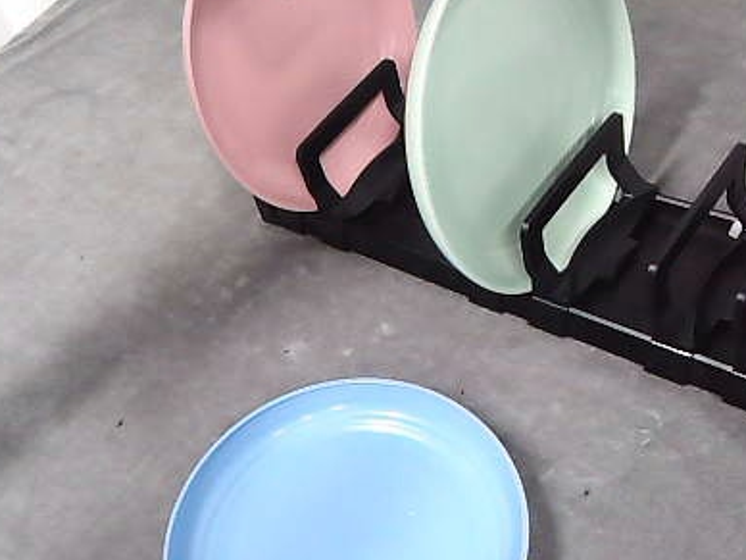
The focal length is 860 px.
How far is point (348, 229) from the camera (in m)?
0.602
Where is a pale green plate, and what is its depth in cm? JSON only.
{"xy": [525, 52], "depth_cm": 48.8}
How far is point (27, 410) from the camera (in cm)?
61.3
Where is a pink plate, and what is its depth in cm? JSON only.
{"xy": [273, 54], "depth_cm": 57.8}
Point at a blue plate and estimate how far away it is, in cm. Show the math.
Position in the image: (347, 539)
Edges: (166, 549), (525, 549)
Apparent size = 525 − 166 = 359 px
True size ≈ 19.4 cm
Distance = focal length × true size ÷ apparent size = 860 × 19.4 ÷ 359 = 46.5 cm
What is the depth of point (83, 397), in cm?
60.6
